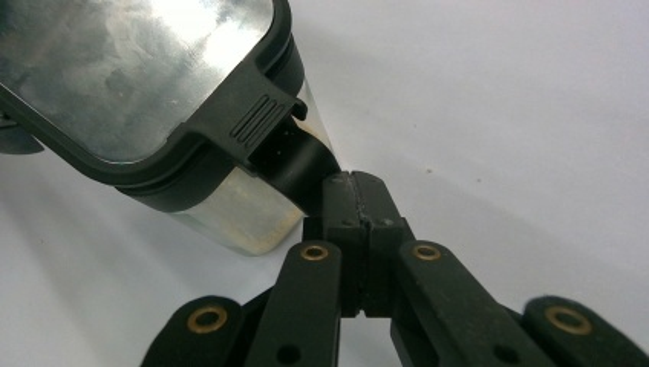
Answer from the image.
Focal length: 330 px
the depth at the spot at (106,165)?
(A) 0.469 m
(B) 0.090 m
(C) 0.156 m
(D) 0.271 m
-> (B)
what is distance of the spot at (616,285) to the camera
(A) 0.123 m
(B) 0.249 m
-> (A)
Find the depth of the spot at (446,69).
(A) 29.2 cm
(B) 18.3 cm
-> (B)
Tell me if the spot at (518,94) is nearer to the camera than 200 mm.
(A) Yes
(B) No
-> (A)
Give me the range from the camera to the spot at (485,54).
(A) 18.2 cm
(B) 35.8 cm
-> (A)
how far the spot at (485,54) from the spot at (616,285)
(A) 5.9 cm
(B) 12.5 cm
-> (B)
